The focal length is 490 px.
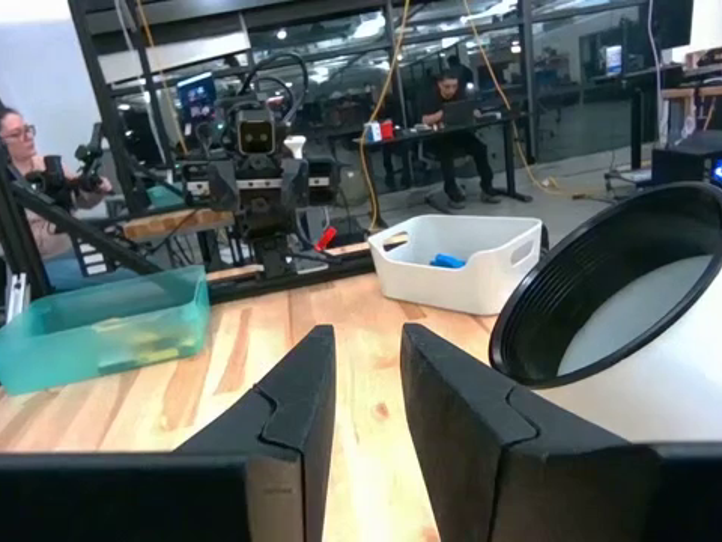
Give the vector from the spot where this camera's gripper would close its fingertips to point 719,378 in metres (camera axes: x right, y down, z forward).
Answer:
(0.099, 0.013, 0.036)

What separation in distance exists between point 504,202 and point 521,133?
30.82 inches

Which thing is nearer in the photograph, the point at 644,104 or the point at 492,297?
the point at 492,297

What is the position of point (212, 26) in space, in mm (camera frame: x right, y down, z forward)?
(-1278, -2105, 4095)

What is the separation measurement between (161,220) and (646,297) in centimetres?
168.9

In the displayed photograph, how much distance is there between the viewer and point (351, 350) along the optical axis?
54.0 cm

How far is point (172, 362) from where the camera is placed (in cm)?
57.8

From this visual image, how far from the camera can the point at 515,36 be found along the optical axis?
441.0 centimetres

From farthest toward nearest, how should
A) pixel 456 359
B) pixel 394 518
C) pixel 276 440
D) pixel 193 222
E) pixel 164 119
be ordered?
1. pixel 164 119
2. pixel 193 222
3. pixel 394 518
4. pixel 456 359
5. pixel 276 440

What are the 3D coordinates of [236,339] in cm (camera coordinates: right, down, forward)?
(-15.8, 8.7, 61.4)

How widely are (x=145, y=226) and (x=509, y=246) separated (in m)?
1.47

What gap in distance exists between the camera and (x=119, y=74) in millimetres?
3618

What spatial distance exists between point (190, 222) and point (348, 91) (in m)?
3.17

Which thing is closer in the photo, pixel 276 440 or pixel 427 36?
pixel 276 440

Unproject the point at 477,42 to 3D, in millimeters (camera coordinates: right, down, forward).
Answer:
(1028, -2025, 4379)

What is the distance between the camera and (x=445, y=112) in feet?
14.06

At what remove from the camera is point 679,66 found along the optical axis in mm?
3510

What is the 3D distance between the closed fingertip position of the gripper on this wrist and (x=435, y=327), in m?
0.46

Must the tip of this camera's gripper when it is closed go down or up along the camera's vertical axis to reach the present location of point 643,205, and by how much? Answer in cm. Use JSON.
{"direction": "up", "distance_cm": 4.7}

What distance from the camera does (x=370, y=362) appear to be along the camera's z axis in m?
0.51

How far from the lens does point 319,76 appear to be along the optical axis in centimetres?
440.9

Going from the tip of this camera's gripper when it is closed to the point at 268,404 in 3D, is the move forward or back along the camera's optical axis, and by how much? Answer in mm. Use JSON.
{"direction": "back", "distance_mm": 40}

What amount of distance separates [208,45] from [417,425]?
465.0 centimetres

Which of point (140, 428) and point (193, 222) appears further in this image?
point (193, 222)

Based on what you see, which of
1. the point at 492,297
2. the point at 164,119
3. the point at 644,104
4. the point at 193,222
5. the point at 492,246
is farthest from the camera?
the point at 644,104

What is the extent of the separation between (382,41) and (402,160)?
3.528ft

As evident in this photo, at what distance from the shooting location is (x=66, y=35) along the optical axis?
2.50 metres
